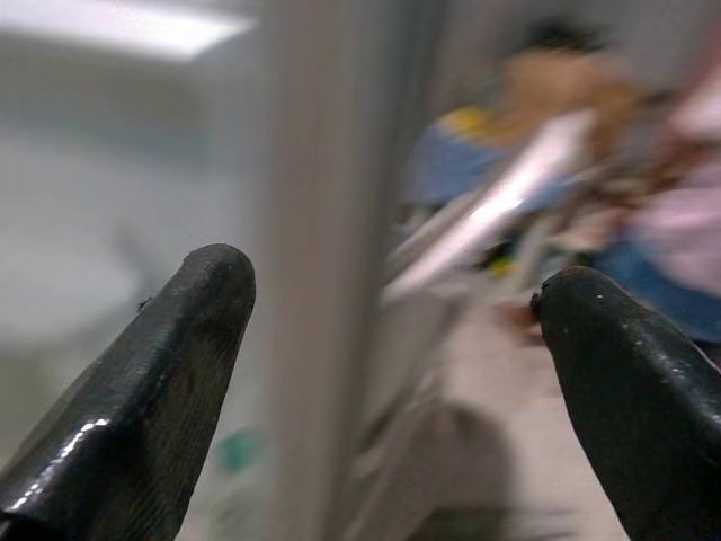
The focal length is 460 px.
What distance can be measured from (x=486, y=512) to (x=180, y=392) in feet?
3.13

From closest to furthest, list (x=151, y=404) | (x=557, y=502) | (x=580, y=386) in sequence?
(x=151, y=404) → (x=580, y=386) → (x=557, y=502)

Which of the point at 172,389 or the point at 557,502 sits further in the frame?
the point at 557,502

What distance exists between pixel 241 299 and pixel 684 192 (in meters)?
1.02

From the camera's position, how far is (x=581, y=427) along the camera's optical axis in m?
0.08

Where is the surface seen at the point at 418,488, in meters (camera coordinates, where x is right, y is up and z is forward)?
(0.111, -0.436, 0.888)

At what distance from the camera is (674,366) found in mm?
64

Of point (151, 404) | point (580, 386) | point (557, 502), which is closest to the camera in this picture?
point (151, 404)

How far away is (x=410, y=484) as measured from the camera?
35.22 inches

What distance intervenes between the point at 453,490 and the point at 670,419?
940mm

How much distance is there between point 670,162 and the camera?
2.827 feet

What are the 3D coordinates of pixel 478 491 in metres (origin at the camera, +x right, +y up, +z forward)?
(0.230, -0.446, 0.893)

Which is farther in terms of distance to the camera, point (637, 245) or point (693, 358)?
point (637, 245)

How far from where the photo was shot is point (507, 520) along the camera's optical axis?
0.85 meters

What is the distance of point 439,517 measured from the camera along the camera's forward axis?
0.85 meters

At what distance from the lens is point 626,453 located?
7.1 centimetres

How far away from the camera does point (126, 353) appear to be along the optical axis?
0.205 feet

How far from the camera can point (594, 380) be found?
80mm

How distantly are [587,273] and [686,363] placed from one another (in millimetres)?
30

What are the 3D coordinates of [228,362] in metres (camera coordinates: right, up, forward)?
(-0.026, -0.018, 0.087)

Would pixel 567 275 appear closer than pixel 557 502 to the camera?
Yes

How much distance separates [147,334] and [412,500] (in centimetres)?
92.2

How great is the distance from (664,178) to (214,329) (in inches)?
40.18
